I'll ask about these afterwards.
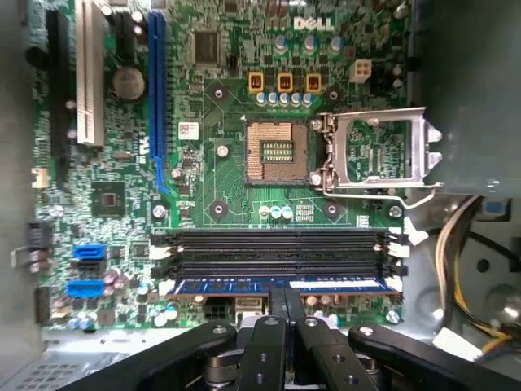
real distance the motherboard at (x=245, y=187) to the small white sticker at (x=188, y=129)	5 cm
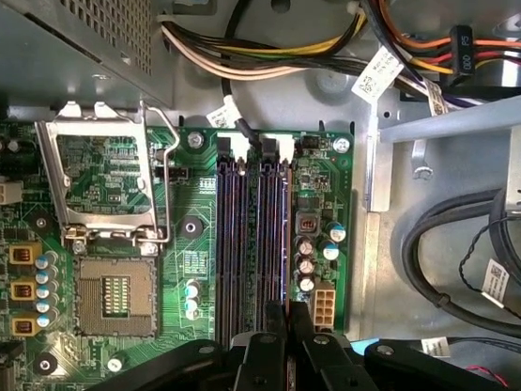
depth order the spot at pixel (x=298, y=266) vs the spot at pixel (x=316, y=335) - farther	The spot at pixel (x=298, y=266)
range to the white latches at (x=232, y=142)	17 cm
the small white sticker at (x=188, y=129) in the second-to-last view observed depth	21 cm
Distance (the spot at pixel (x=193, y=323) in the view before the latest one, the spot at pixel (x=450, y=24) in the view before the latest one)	24 cm
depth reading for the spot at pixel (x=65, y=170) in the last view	18 cm
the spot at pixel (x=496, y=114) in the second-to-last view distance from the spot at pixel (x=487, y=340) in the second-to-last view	15 cm
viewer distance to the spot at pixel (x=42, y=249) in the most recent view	19 cm
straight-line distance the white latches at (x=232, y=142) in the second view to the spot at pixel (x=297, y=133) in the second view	4 cm
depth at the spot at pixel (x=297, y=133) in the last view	18 cm
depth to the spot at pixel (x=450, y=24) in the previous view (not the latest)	18 cm
